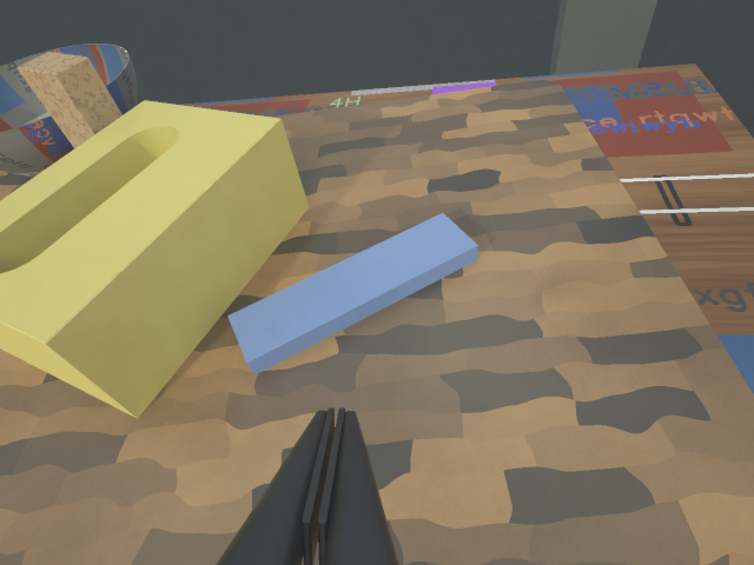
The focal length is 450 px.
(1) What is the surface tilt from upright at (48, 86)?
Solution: 0 deg.
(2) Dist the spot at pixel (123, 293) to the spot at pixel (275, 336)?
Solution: 6.1 cm.
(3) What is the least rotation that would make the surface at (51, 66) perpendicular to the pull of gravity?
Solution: 1 deg.
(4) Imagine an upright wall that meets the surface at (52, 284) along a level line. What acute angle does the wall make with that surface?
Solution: 90 deg.
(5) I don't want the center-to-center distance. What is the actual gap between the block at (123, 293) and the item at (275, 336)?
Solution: 1.2 cm.
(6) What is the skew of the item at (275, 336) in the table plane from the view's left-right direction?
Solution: 29 deg.
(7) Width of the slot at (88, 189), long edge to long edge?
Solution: 3.2 cm.
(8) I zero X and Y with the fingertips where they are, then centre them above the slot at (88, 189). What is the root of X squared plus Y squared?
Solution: 17.8 cm.
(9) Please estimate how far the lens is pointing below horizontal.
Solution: 48 deg.
